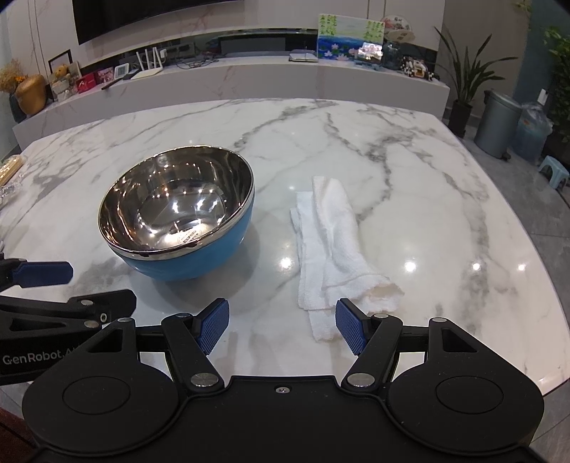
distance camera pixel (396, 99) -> 49.7 in
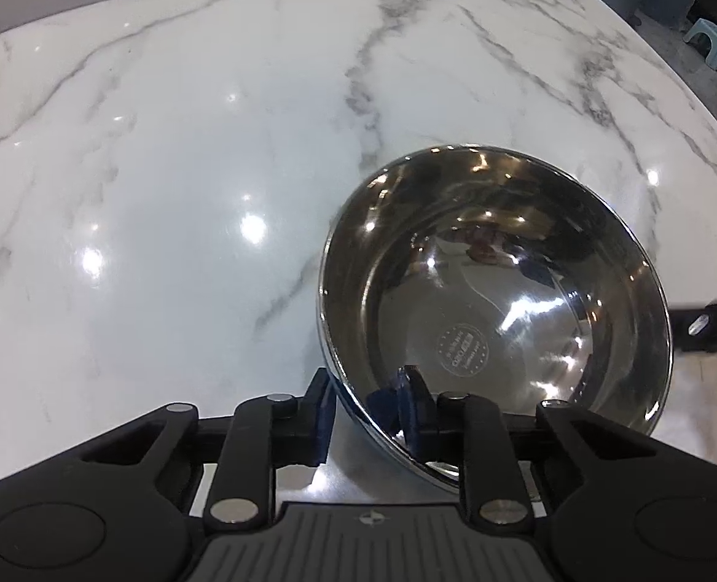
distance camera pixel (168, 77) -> 10.5 in
